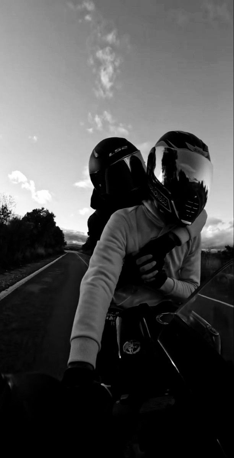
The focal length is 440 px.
I want the one farther from the camera, the hoodie cuff at (83, 350) or the black full-face helmet at (179, 175).
the black full-face helmet
Give me the range from the camera to the hoodie sleeve at (98, 291). I need it in centimetres. Round it. Spell it out.
one hundred twenty-seven centimetres
Guess how far the light-colored hoodie at (111, 265) is from the lens. I need it in centimetres. Round it. Spell it out.
one hundred thirty-five centimetres
